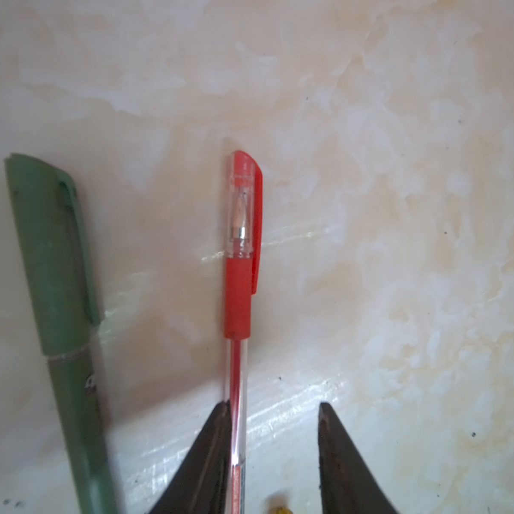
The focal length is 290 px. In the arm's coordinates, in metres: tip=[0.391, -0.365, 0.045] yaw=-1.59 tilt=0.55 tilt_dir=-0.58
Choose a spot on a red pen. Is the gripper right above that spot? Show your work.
Red pen: pixel (238, 355)
Spot straight below the gripper: (249, 378)
Gap right in the picture ≈ -0.005 m
Gap up in the picture ≈ 0.010 m
Picture right, in the arm's axes = (cos(yaw), sin(yaw)) = (cos(-1.59), sin(-1.59)) = (-0.019, -1.000)
Picture up, in the arm's axes = (-sin(yaw), cos(yaw)) = (1.000, -0.019)
Move = gap right × picture right + gap up × picture up = -0.005 × (-0.019, -1.000) + 0.010 × (1.000, -0.019) = (0.010, 0.005) m
Target = tip + move = (0.391, -0.365) + (0.010, 0.005) = (0.401, -0.360) m
Length of the move = √(0.010² + 0.005²) = 0.011 m
Lined up (within 0.02 m)? 0.011 < 0.02, so yes
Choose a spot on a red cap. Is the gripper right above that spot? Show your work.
Red cap: pixel (246, 209)
Spot straight below the gripper: (249, 378)
Gap right in the picture ≈ -0.003 m
Gap up in the picture ≈ 0.066 m
Picture right, in the arm's axes = (cos(yaw), sin(yaw)) = (cos(-1.59), sin(-1.59)) = (-0.019, -1.000)
Picture up, in the arm's axes = (-sin(yaw), cos(yaw)) = (1.000, -0.019)
Move = gap right × picture right + gap up × picture up = -0.003 × (-0.019, -1.000) + 0.066 × (1.000, -0.019) = (0.066, 0.002) m
Target = tip + move = (0.391, -0.365) + (0.066, 0.002) = (0.457, -0.363) m
Length of the move = √(0.066² + 0.002²) = 0.066 m
Lined up (within 0.02 m)? 0.066 ≥ 0.02, so no
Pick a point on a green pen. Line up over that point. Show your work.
Green pen: pixel (64, 355)
Spot straight below the gripper: (249, 378)
Gap right in the picture ≈ -0.063 m
Gap up in the picture ≈ 0.020 m
Picture right, in the arm's axes = (cos(yaw), sin(yaw)) = (cos(-1.59), sin(-1.59)) = (-0.019, -1.000)
Picture up, in the arm's axes = (-sin(yaw), cos(yaw)) = (1.000, -0.019)
Move = gap right × picture right + gap up × picture up = -0.063 × (-0.019, -1.000) + 0.020 × (1.000, -0.019) = (0.021, 0.063) m
Target = tip + move = (0.391, -0.365) + (0.021, 0.063) = (0.412, -0.302) m
Length of the move = √(0.021² + 0.063²) = 0.066 m
Lined up before moving (within 0.02 m)? 0.066 ≥ 0.02, so no
